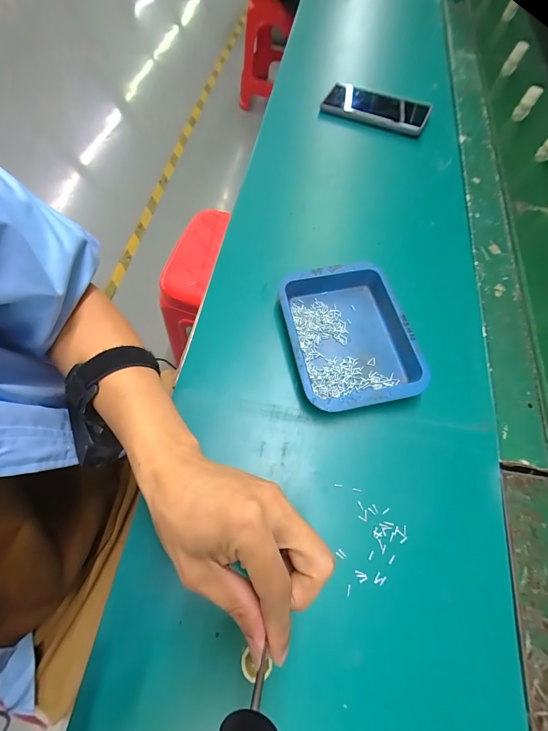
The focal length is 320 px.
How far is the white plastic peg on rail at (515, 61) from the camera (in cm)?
56.9
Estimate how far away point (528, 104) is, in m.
0.494
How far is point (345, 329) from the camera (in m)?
0.307
